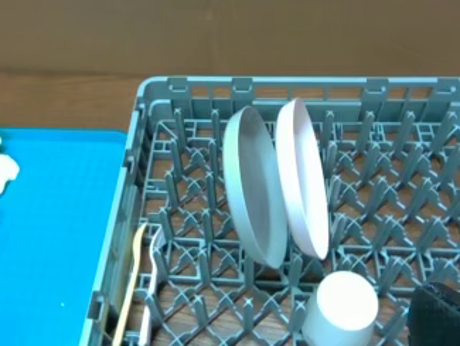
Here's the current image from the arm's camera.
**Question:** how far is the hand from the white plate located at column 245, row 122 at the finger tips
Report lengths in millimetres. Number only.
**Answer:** 430

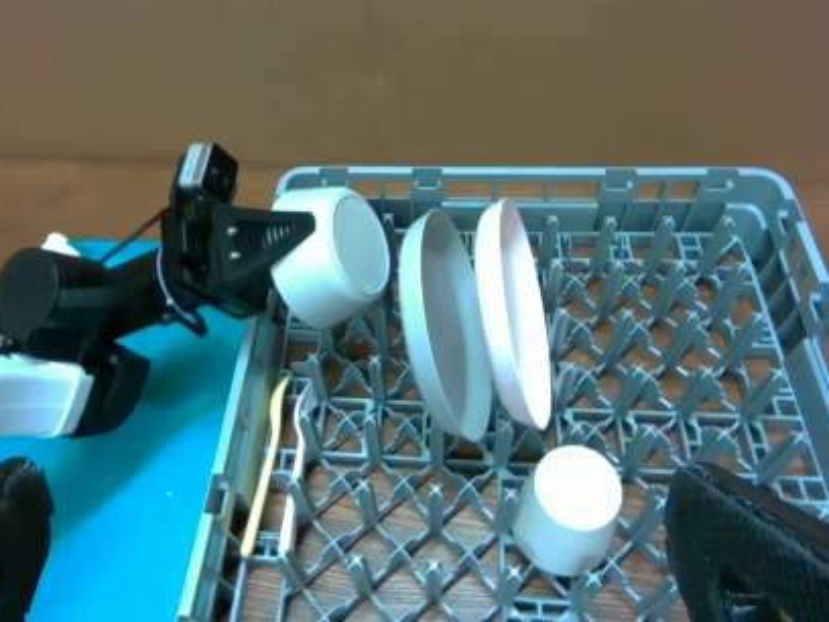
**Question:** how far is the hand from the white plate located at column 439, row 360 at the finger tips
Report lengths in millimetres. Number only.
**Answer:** 404

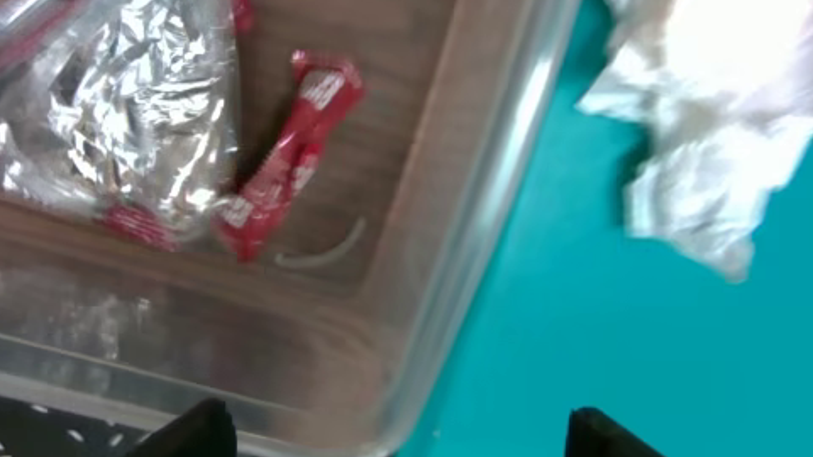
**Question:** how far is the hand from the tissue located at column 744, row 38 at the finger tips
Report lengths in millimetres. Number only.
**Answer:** 162

